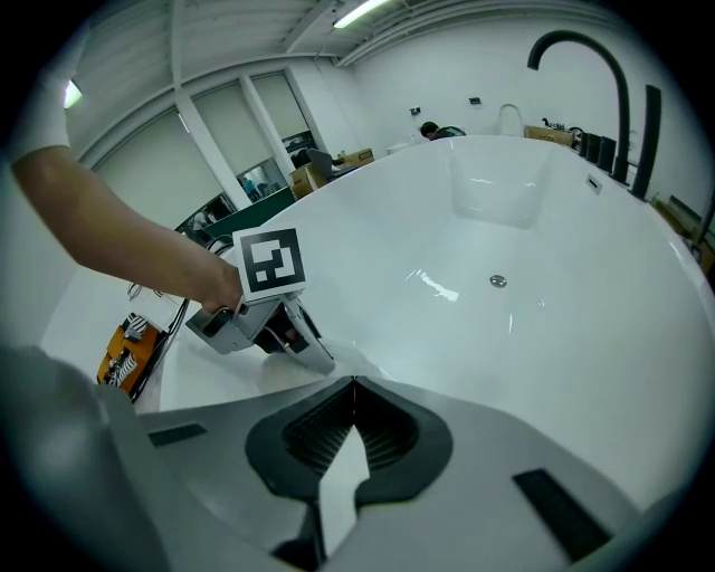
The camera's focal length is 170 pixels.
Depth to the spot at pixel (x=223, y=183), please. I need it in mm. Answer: 1624 mm.
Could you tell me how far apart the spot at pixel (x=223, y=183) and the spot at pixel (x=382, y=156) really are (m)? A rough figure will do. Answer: 3.07 m.
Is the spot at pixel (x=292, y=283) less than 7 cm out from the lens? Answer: No.
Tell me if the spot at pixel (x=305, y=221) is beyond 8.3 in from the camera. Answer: Yes.
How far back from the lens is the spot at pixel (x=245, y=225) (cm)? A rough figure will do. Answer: 160 cm.
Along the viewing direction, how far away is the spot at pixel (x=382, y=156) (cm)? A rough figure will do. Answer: 302 cm.
